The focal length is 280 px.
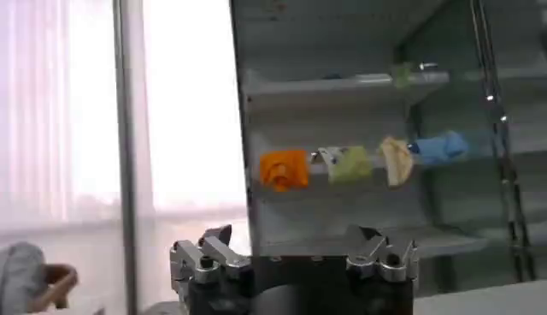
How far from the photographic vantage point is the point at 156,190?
1.594 m

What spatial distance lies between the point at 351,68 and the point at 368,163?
2.309 ft

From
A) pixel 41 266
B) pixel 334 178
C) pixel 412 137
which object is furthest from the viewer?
pixel 412 137

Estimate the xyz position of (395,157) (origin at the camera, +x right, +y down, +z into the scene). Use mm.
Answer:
(480, -16, 1117)

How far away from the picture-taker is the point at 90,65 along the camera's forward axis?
5.445 feet

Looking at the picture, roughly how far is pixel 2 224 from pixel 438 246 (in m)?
2.173

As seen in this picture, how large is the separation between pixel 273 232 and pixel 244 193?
11.66 inches

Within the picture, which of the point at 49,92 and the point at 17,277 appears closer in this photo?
the point at 17,277

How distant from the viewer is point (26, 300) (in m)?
1.062

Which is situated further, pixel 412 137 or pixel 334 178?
pixel 412 137

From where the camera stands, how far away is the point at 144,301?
153.7cm

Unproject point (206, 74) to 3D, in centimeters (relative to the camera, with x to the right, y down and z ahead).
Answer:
(-39.7, -50.8, 164.5)

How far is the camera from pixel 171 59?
1654 mm

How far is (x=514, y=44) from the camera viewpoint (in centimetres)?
130.7

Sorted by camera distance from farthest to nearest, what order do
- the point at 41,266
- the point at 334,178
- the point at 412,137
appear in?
the point at 412,137, the point at 41,266, the point at 334,178

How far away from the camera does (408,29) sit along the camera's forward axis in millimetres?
1445

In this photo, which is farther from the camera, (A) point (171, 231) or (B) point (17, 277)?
(A) point (171, 231)

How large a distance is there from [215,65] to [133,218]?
3.254 ft

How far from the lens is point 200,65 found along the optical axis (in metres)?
1.650

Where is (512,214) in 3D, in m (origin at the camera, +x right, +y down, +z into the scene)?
(0.867, 0.194, 1.018)

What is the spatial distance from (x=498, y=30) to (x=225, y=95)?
1.381 m

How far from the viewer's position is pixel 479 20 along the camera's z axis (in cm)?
108.3

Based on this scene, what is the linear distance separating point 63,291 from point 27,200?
0.773 m
